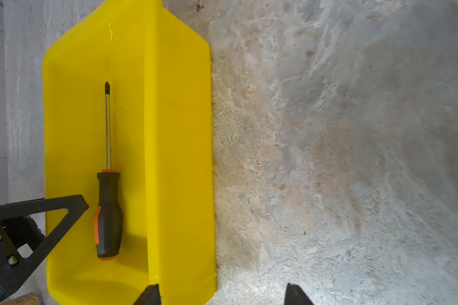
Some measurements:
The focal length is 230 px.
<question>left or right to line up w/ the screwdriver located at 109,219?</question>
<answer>left</answer>
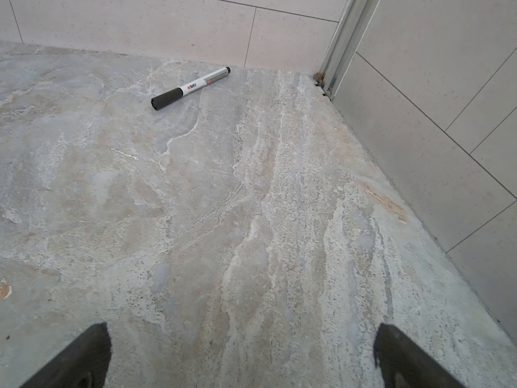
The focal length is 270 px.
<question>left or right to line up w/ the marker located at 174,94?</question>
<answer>left</answer>
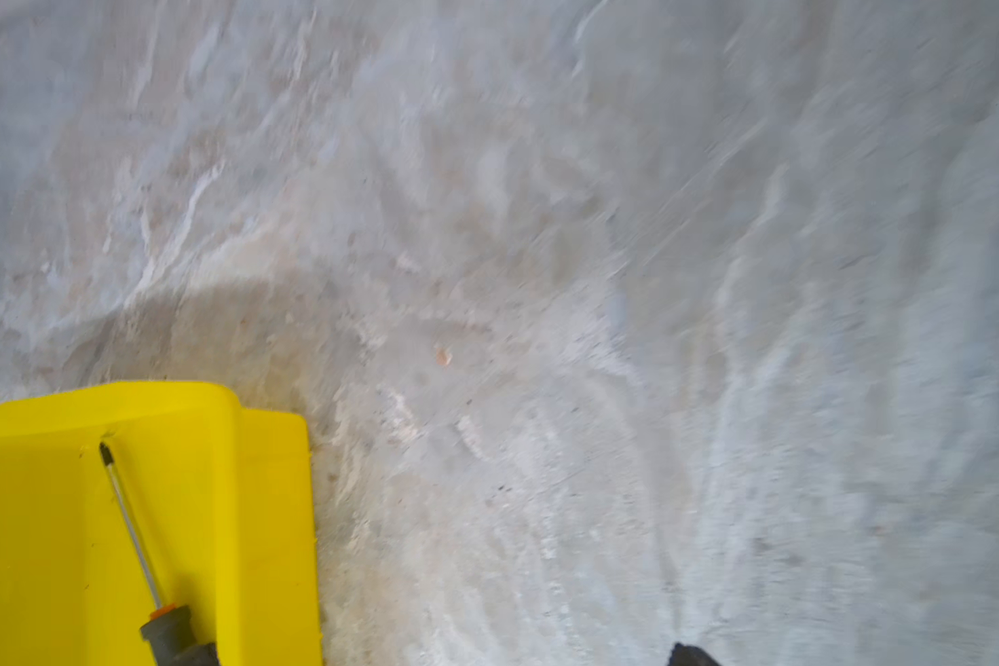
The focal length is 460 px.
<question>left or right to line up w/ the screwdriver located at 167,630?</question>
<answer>left</answer>
